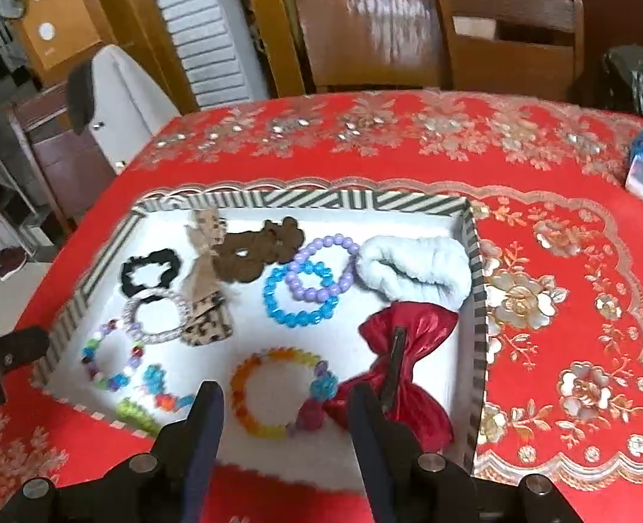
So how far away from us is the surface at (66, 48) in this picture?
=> About 32.3 inches.
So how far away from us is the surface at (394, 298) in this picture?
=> About 9.9 inches.
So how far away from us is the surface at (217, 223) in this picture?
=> About 12.8 inches.
